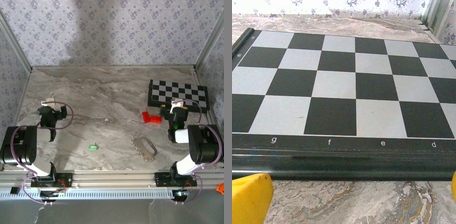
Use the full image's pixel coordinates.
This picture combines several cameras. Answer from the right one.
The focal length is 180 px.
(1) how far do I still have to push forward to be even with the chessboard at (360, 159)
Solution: Around 0.041 metres
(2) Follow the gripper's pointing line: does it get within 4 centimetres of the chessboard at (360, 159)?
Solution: Yes
